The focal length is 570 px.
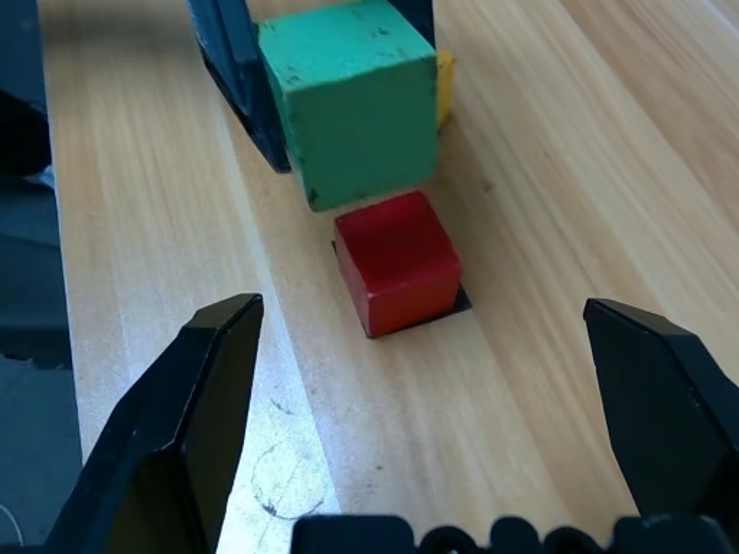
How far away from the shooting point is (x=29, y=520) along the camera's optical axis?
2.992ft

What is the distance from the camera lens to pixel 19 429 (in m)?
0.99

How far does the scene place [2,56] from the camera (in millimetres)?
1435

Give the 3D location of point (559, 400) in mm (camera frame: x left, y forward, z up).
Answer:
(-77, 230, -50)

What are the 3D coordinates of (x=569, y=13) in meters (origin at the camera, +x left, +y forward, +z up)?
(-0.122, 0.345, 0.160)

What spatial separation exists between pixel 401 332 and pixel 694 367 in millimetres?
159

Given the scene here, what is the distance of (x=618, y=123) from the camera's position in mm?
303

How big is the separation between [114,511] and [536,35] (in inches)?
13.51

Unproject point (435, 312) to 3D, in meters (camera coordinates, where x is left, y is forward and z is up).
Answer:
(-0.028, 0.244, -0.015)

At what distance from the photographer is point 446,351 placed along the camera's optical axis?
0.24 metres

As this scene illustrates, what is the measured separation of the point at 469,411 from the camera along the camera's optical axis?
0.746ft

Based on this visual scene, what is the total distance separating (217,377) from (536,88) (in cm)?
27.7

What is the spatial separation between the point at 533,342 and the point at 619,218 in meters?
0.08

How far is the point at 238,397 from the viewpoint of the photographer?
0.364 ft

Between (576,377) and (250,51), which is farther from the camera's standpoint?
(576,377)

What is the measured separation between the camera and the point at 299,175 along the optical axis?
0.16 meters

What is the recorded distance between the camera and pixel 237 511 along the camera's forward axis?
0.687 feet

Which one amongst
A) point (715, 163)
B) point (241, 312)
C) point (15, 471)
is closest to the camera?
point (241, 312)

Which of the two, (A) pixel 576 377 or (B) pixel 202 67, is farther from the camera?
(B) pixel 202 67

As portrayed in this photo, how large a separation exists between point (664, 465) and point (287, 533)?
0.15 m

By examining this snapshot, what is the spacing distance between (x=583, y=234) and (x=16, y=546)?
36.2 cm

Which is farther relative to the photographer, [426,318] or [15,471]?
[15,471]

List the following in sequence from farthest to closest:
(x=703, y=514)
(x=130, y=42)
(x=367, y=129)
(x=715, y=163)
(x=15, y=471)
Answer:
(x=15, y=471), (x=130, y=42), (x=715, y=163), (x=367, y=129), (x=703, y=514)
